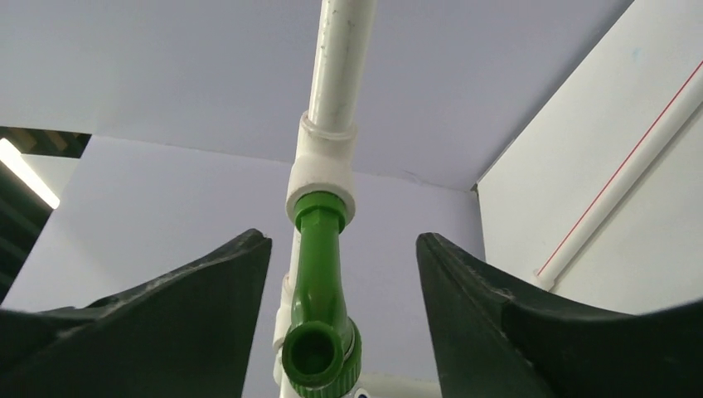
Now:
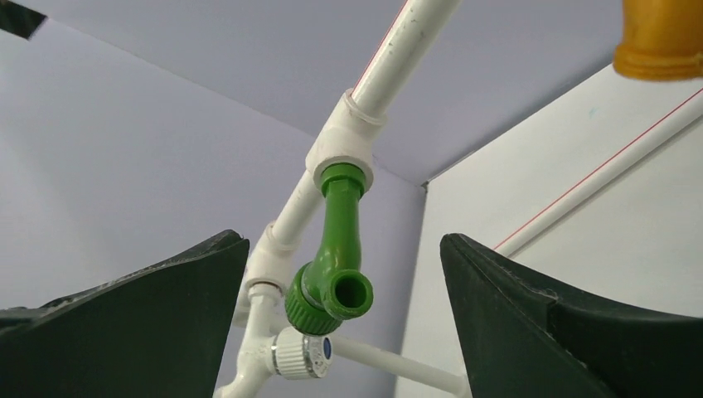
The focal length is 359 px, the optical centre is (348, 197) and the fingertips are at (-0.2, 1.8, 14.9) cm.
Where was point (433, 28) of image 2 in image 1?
[360, 13]
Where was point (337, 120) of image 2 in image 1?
[301, 147]
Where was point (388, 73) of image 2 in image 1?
[331, 78]
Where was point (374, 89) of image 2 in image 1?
[324, 101]
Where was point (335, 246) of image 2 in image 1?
[306, 293]
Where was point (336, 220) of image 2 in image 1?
[307, 260]
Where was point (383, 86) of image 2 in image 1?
[332, 94]
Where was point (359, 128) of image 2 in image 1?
[325, 149]
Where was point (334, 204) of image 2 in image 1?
[306, 241]
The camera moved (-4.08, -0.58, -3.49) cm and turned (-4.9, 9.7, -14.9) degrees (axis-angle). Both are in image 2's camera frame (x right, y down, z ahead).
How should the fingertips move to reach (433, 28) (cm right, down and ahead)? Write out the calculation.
In image 1: (360, 13)
Lens distortion: small
Without the rotation = (360, 13) rotated by (4.9, -9.7, 14.9) degrees = (352, -25)
Parallax in x = 352 - 433 = -81 px
Pixels from centre = 352 - 348 = 4 px
Depth = (focal length * move right - pixels from centre * move ahead) / parallax = (359 * (-4.08) - 4 * (-3.49)) / (-81) = (-1464.72 - (-13.96)) / (-81) = -1450.76 / (-81) = 17.9 cm
Right of the camera = (x - centre x) * depth / focal length = (433 - 348) * 17.9 / 359 = 4.2 cm
Down from the camera = (y - centre y) * depth / focal length = (28 - 197) * 17.9 / 359 = -8.4 cm
From the fingertips = (right, down, depth) - fingertips = (4.2, -8.4, 17.9) - (-0.2, 1.8, 14.9) = (4.4, -10.2, 3.0) cm
Between the fingers? no
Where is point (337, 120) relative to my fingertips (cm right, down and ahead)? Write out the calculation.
In image 1: (301, 147)
Lens distortion: small
Without the rotation = (301, 147) rotated by (4.9, -9.7, 14.9) degrees = (256, 94)
Parallax in x = 256 - 337 = -81 px
Pixels from centre = 256 - 348 = -92 px
Depth = (focal length * move right - pixels from centre * move ahead) / parallax = (359 * (-4.08) - (-92) * (-3.49)) / (-81) = (-1464.72 - 321.08) / (-81) = -1785.8 / (-81) = 22.0 cm
Right of the camera = (x - centre x) * depth / focal length = (337 - 348) * 22.0 / 359 = -0.7 cm
Down from the camera = (y - centre y) * depth / focal length = (120 - 197) * 22.0 / 359 = -4.7 cm
From the fingertips = (right, down, depth) - fingertips = (-0.7, -4.7, 22.0) - (-0.2, 1.8, 14.9) = (-0.5, -6.5, 7.1) cm
Between the fingers? no
